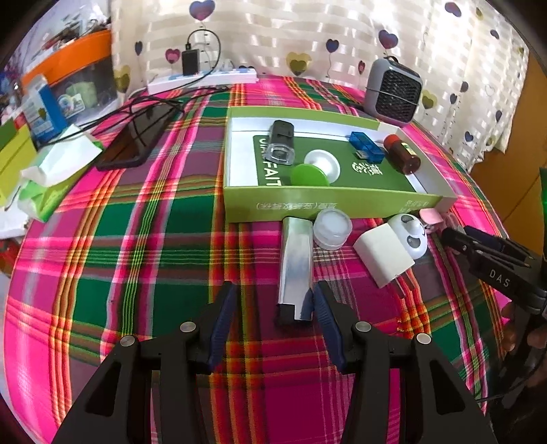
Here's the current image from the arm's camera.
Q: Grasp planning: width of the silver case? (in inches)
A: 0.8 inches
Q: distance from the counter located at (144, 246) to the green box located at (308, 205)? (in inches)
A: 4.9 inches
